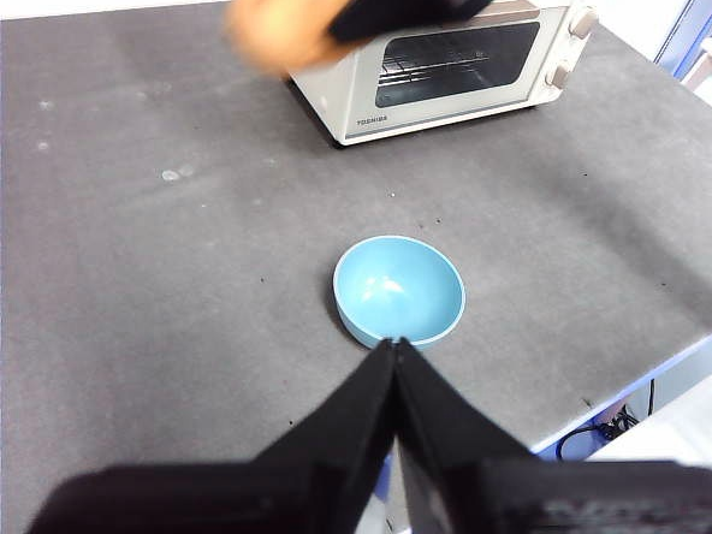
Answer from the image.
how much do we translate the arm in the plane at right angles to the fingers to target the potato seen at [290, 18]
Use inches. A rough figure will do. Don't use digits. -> Left by two inches / up by three inches.
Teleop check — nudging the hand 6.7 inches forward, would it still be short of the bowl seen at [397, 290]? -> Yep.
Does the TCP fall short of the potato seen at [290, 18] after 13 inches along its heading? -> Nope.
